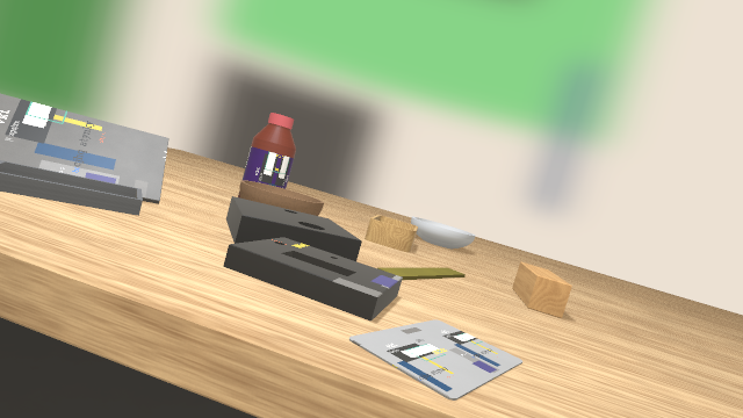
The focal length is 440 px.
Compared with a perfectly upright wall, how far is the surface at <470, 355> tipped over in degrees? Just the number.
90

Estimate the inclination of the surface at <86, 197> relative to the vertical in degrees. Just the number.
0

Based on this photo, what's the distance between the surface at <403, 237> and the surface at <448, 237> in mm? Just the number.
156

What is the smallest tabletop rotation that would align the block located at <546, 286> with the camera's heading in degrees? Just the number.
8

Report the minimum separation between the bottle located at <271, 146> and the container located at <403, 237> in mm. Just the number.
116

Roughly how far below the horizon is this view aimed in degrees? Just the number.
4

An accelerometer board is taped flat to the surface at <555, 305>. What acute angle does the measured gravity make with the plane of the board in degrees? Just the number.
0

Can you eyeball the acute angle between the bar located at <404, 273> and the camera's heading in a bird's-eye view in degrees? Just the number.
36

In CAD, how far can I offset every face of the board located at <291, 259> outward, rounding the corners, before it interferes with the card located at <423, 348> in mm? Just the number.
11

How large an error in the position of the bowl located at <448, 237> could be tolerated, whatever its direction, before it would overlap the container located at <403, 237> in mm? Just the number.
58

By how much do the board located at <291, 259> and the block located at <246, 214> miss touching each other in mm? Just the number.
8

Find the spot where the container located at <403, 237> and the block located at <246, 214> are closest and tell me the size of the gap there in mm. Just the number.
90

